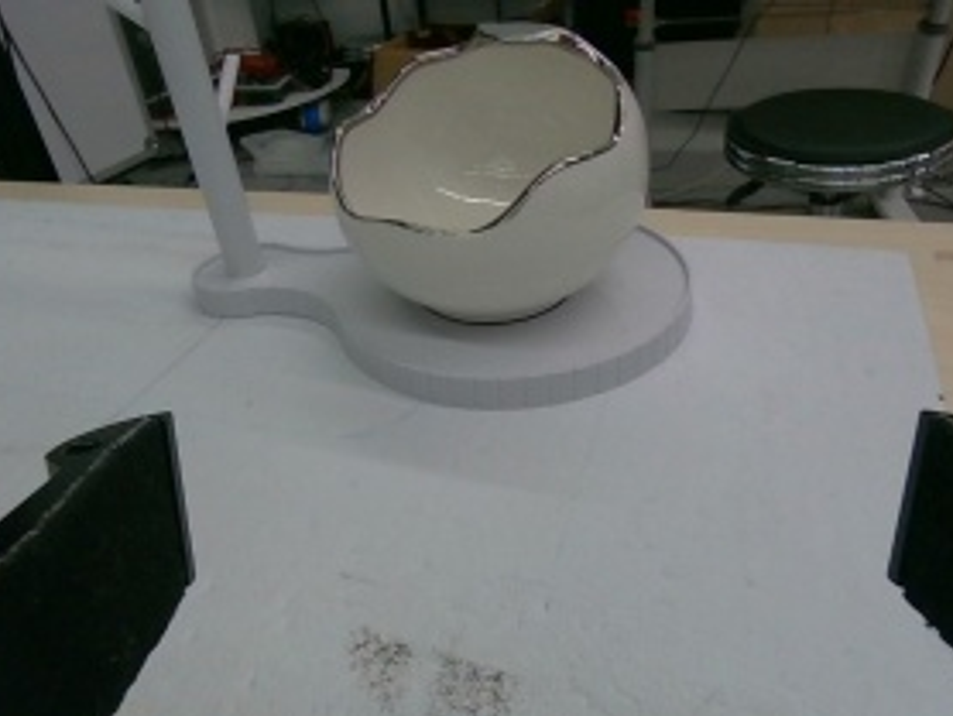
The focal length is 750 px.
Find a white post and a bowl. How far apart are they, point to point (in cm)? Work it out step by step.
White post: at (214, 169), depth: about 36.0 cm
Bowl: at (491, 152), depth: about 36.0 cm
Offset in the image plane: about 13.5 cm
Depth offset = 36.0 - 36.0 = 0.0 cm
Distance = sqrt(offset in the image plane^2 + depth offset^2) = sqrt(13.5^2 + 0.0^2) = 13.5 cm
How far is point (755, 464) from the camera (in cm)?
26.3
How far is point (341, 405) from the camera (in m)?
0.313
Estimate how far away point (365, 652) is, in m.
0.216
